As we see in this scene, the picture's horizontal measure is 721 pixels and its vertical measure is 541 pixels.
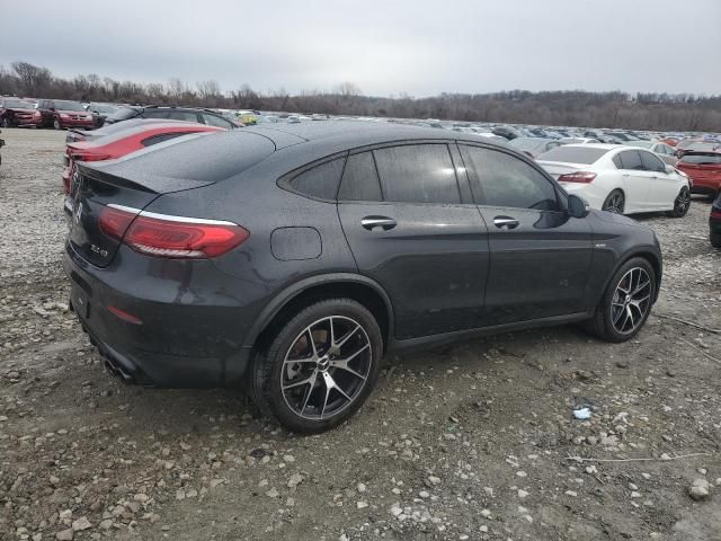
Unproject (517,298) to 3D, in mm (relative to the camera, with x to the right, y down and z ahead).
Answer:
(1082, 190, 3844)

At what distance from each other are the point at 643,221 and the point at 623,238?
323 inches

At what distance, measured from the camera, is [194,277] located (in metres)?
2.60

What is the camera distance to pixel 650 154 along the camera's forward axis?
458 inches

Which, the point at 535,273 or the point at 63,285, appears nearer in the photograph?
the point at 535,273

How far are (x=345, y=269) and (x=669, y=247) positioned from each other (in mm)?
7709

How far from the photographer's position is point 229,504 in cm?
259

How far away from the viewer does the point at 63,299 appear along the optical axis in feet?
16.0

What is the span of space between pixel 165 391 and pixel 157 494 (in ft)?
3.15

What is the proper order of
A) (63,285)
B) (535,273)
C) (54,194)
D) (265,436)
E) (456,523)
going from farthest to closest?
1. (54,194)
2. (63,285)
3. (535,273)
4. (265,436)
5. (456,523)

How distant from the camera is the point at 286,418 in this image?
9.86 ft

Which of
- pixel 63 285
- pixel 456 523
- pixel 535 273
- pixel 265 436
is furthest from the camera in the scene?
pixel 63 285

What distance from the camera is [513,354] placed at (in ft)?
14.3

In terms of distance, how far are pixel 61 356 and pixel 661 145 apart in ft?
74.6

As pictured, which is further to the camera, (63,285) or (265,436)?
(63,285)

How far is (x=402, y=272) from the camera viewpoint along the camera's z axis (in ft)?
10.6

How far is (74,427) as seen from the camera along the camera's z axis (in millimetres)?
3062

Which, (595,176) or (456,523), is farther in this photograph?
(595,176)

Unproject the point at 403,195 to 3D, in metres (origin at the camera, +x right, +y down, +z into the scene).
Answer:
(0.26, -0.44, 3.32)

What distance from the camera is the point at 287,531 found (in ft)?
8.04

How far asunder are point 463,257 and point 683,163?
14.5 meters

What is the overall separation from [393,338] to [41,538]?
1.97 metres

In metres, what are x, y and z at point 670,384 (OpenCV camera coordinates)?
(2.22, 0.82, 4.00)
